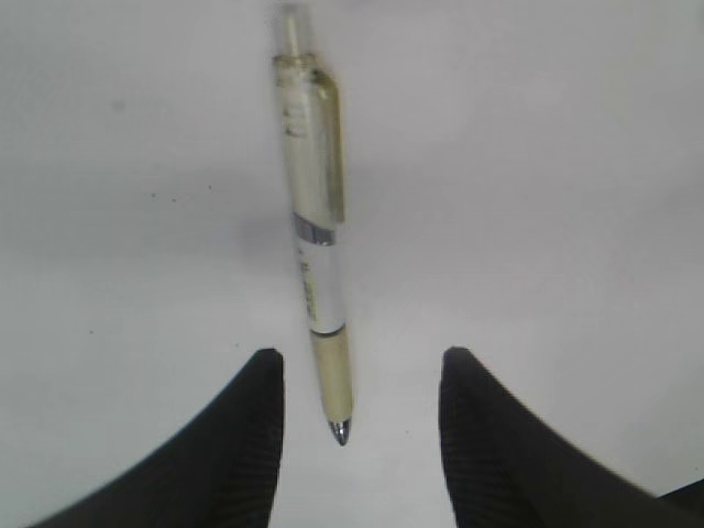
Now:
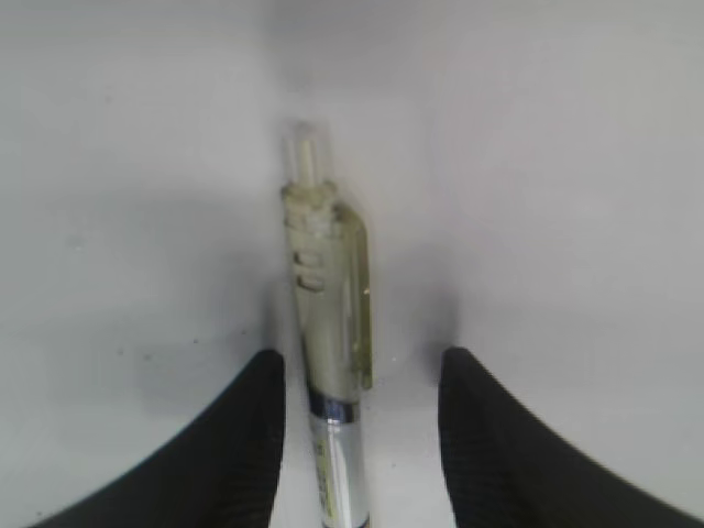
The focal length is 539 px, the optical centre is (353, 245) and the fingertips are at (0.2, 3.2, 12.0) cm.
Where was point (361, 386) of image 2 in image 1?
[336, 221]
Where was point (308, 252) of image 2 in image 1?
[294, 106]
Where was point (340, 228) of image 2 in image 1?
[318, 88]
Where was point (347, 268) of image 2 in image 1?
[323, 122]
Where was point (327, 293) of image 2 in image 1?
[308, 139]
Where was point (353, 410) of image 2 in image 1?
[331, 236]
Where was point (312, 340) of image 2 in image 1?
[297, 176]
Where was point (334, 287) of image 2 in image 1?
[314, 136]
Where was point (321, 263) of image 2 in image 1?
[303, 115]
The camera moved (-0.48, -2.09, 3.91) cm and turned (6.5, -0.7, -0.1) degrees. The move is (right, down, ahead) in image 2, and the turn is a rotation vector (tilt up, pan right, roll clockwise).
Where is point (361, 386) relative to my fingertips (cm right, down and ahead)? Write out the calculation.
Match in image 1: (336, 221)
Lens distortion: small
With the camera's turn undone = (336, 221) rotated by (-6.5, 0.7, 0.1) degrees = (343, 282)
Disparity in y = 282 - 386 = -104 px
Pixels from centre = 282 - 245 = 37 px
Depth = (focal length × move down - pixels from centre × move ahead) / disparity = (539 × (-2.09) - 37 × 3.91) / (-104) = (-1126.51 - 144.67) / (-104) = -1271.18 / (-104) = 12.2 cm
Right of the camera = (x - centre x) × depth / focal length = (361 - 353) × 12.2 / 539 = 0.2 cm
Down from the camera = (y - centre y) × depth / focal length = (386 - 245) × 12.2 / 539 = 3.2 cm
From the fingertips = (right, down, depth) - fingertips = (0.2, 3.2, 12.2) - (0.2, 3.2, 12.0) = (0.0, 0.0, 0.2) cm
Would the fingertips close on that exact spot? yes
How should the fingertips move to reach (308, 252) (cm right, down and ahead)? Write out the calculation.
Match in image 1: (294, 106)
Lens distortion: small
With the camera's turn undone = (294, 106) rotated by (-6.5, 0.7, 0.1) degrees = (302, 170)
Disparity in y = 170 - 252 = -82 px
Pixels from centre = 170 - 245 = -75 px
Depth = (focal length × move down - pixels from centre × move ahead) / disparity = (539 × (-2.09) - (-75) × 3.91) / (-82) = (-1126.51 - (-293.25)) / (-82) = -833.26 / (-82) = 10.2 cm
Right of the camera = (x - centre x) × depth / focal length = (308 - 353) × 10.2 / 539 = -0.9 cm
Down from the camera = (y - centre y) × depth / focal length = (252 - 245) × 10.2 / 539 = 0.1 cm
From the fingertips = (right, down, depth) - fingertips = (-0.9, 0.1, 10.2) - (0.2, 3.2, 12.0) = (-1.1, -3.1, -1.8) cm
Would the fingertips close on that exact spot? no
